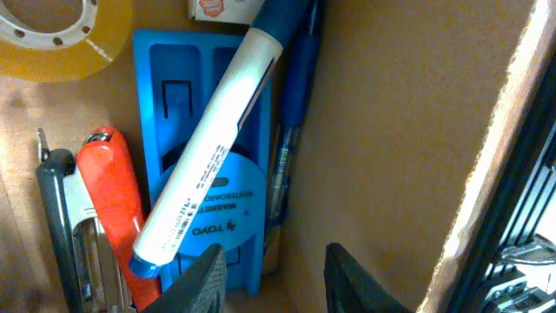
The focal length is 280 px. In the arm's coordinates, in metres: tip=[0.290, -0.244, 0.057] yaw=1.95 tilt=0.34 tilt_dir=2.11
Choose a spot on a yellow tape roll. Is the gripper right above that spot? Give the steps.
Yellow tape roll: at (52, 39)
Going straight down, the gripper lands at: (246, 196)
Offset right in the image: about -0.062 m
Offset up in the image: about 0.068 m
Image right, in the arm's axes = (cos(yaw), sin(yaw)) = (cos(1.95), sin(1.95)) = (-0.370, 0.929)
Image up, in the arm's axes = (-sin(yaw), cos(yaw)) = (-0.929, -0.370)
Move = offset right * image right + offset up * image up = -0.062 * (-0.370, 0.929) + 0.068 * (-0.929, -0.370) = (-0.040, -0.083) m
Goal = tip + move = (0.290, -0.244) + (-0.040, -0.083) = (0.250, -0.327) m
Distance to move = sqrt((-0.040)^2 + (-0.083)^2) = 0.092 m
Lined up (within 0.02 m)? 0.092 >= 0.02, so no
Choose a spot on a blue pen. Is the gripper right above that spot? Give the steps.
Blue pen: at (299, 78)
Going straight down, the gripper lands at: (246, 196)
Offset right in the image: about 0.029 m
Offset up in the image: about 0.051 m
Image right, in the arm's axes = (cos(yaw), sin(yaw)) = (cos(1.95), sin(1.95)) = (-0.370, 0.929)
Image up, in the arm's axes = (-sin(yaw), cos(yaw)) = (-0.929, -0.370)
Move = offset right * image right + offset up * image up = 0.029 * (-0.370, 0.929) + 0.051 * (-0.929, -0.370) = (-0.058, 0.008) m
Goal = tip + move = (0.290, -0.244) + (-0.058, 0.008) = (0.232, -0.236) m
Distance to move = sqrt((-0.058)^2 + 0.008^2) = 0.059 m
Lined up (within 0.02 m)? 0.059 >= 0.02, so no
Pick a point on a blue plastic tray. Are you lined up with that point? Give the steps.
Blue plastic tray: at (165, 96)
Going straight down, the gripper lands at: (246, 196)
Offset right in the image: about -0.029 m
Offset up in the image: about 0.047 m
Image right, in the arm's axes = (cos(yaw), sin(yaw)) = (cos(1.95), sin(1.95)) = (-0.370, 0.929)
Image up, in the arm's axes = (-sin(yaw), cos(yaw)) = (-0.929, -0.370)
Move = offset right * image right + offset up * image up = -0.029 * (-0.370, 0.929) + 0.047 * (-0.929, -0.370) = (-0.033, -0.044) m
Goal = tip + move = (0.290, -0.244) + (-0.033, -0.044) = (0.257, -0.288) m
Distance to move = sqrt((-0.033)^2 + (-0.044)^2) = 0.055 m
Lined up (within 0.02 m)? 0.055 >= 0.02, so no
